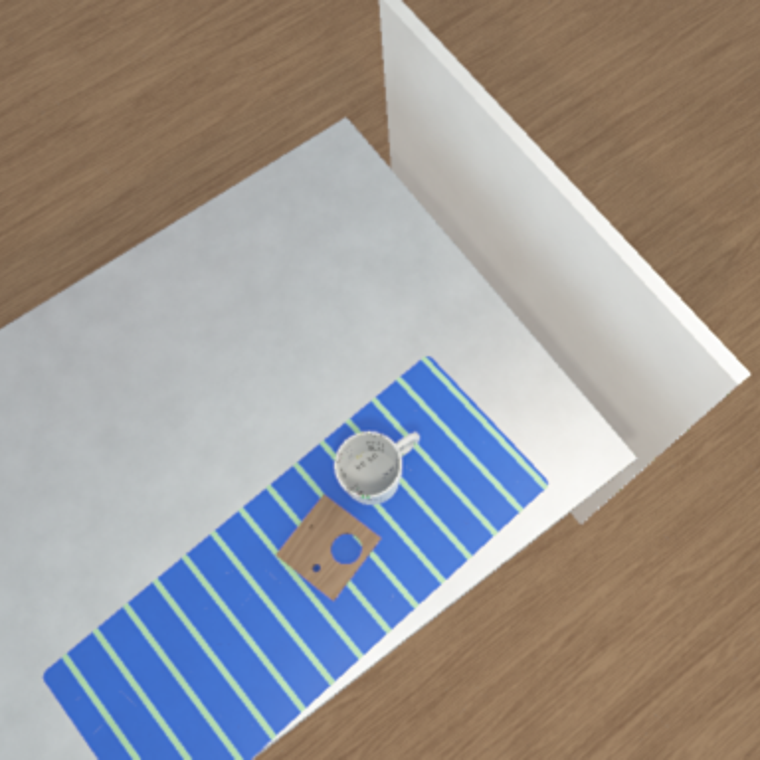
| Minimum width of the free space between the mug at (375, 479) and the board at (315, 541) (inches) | 0.8 inches |
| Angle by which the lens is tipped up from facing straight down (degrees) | 19 deg |
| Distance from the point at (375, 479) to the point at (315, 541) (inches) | 4.6 inches |
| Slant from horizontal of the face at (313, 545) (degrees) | 0 deg |
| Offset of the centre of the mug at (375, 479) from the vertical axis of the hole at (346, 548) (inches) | 4.2 inches |
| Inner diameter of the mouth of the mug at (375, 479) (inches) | 3.3 inches |
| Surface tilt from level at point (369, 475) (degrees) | 0 deg |
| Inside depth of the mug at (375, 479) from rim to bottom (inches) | 3.0 inches |
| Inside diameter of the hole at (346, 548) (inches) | 1.7 inches |
